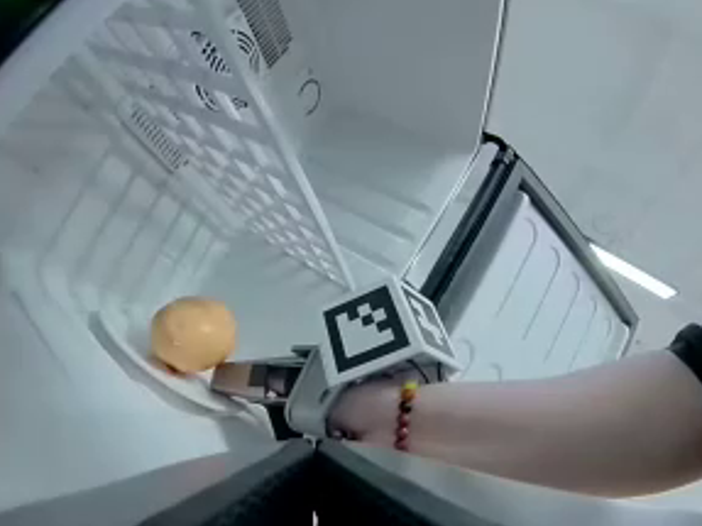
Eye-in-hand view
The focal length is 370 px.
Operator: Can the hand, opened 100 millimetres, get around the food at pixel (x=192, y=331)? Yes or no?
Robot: yes
